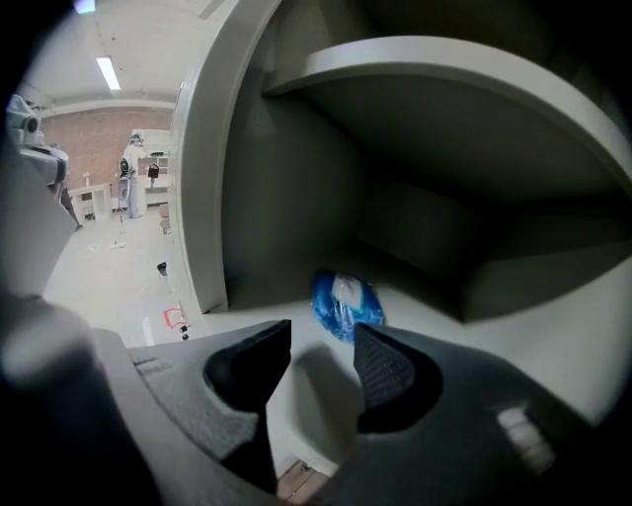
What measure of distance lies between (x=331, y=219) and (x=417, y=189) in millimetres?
252

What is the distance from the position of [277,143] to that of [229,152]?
4.8cm

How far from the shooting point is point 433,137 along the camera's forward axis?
0.340 feet

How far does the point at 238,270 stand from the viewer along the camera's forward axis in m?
0.16

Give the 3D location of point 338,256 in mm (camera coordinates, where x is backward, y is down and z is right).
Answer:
(-303, 14, 41)

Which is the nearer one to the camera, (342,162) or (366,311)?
(366,311)

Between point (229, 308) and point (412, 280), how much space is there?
33.0 cm

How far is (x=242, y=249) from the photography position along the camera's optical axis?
5.95 inches

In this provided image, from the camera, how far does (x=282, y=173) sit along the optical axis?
147 mm

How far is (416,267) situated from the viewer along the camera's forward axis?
35.9 centimetres

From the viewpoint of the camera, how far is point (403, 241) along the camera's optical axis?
0.37 meters

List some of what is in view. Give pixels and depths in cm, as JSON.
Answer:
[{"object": "blue plastic packet", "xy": [346, 304], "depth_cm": 14.3}]

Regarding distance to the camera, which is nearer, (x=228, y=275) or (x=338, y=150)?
(x=228, y=275)

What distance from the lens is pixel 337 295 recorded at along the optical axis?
0.15 metres

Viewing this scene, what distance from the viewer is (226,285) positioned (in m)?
0.15

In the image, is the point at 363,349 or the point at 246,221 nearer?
the point at 363,349

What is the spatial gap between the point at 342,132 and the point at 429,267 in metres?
0.37

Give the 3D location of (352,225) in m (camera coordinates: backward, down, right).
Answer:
(-0.371, -0.060, 0.086)
